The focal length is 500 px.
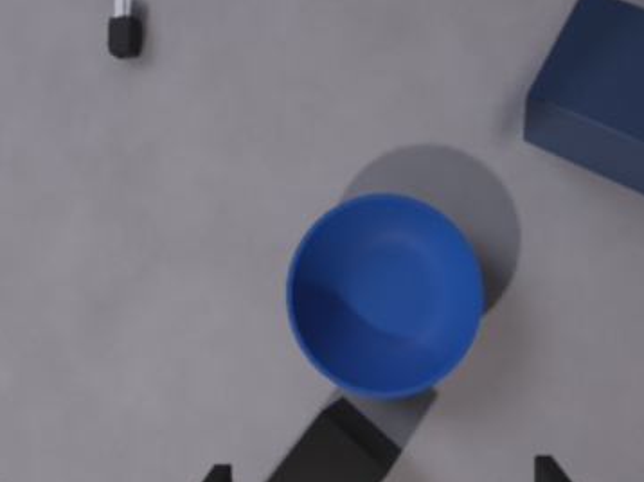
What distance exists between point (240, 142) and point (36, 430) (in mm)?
235

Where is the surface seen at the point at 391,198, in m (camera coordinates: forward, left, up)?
(0.254, -0.036, 0.022)

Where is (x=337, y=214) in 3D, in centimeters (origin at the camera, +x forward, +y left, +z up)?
(26.7, -0.9, 1.4)

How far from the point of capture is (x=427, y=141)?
0.911ft

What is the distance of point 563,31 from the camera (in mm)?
188

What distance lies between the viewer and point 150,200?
0.342m

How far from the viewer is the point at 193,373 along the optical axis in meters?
0.322

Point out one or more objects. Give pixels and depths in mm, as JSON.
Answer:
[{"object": "bowl", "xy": [384, 295], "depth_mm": 277}, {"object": "plug", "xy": [125, 29], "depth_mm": 344}]

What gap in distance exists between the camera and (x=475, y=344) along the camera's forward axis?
26.1 cm

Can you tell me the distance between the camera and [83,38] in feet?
1.218

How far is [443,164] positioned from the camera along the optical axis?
273 mm

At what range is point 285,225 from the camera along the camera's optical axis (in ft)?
1.004
